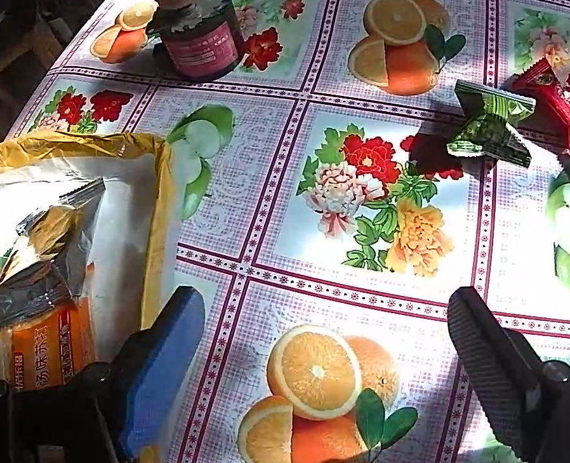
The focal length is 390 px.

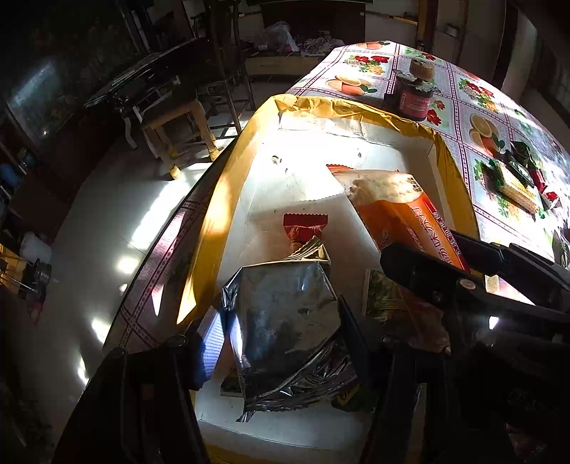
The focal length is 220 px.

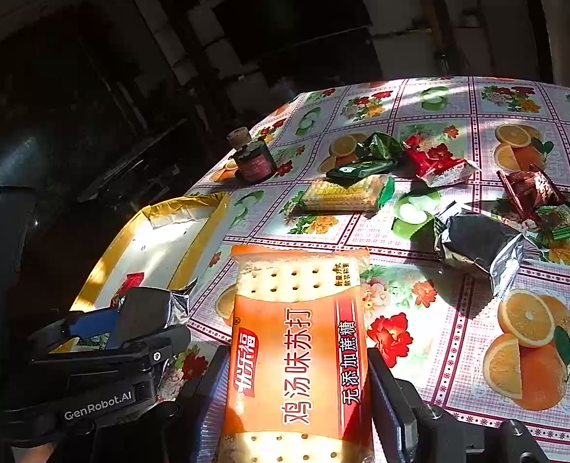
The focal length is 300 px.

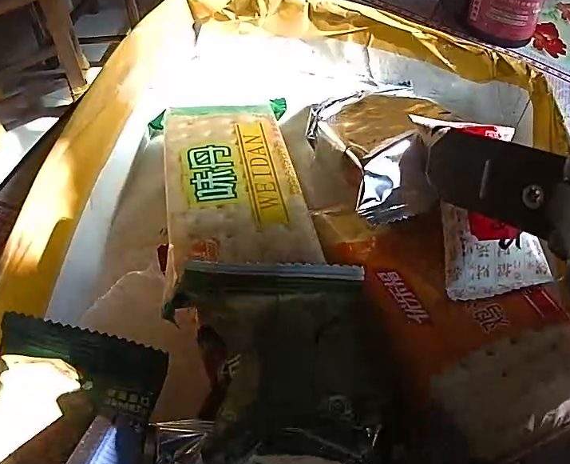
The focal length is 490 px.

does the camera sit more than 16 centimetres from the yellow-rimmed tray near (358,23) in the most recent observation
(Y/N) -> Y
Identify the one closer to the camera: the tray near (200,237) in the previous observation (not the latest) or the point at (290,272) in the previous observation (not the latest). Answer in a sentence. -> Measured from the camera, the closer of the tray near (200,237) in the previous observation (not the latest) and the point at (290,272) in the previous observation (not the latest) is the point at (290,272) in the previous observation (not the latest).
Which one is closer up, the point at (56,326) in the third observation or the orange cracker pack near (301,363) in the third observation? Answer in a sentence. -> From the camera's viewpoint, the closer of the point at (56,326) in the third observation and the orange cracker pack near (301,363) in the third observation is the orange cracker pack near (301,363) in the third observation.
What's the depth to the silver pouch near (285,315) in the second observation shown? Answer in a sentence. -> The silver pouch near (285,315) in the second observation shown is at a depth of 9.9 centimetres.
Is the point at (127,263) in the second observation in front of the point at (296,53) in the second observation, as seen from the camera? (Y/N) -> Y
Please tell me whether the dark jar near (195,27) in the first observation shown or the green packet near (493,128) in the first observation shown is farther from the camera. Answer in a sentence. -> Of the dark jar near (195,27) in the first observation shown and the green packet near (493,128) in the first observation shown, the more distant from the viewpoint is the dark jar.
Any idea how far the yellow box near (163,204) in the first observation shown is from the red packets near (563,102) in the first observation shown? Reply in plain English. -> Straight-line distance, the yellow box near (163,204) in the first observation shown to the red packets near (563,102) in the first observation shown: 25.0 centimetres.
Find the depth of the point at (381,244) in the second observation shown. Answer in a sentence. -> As far as I can tell, the point at (381,244) in the second observation shown is 10.6 centimetres from the camera.
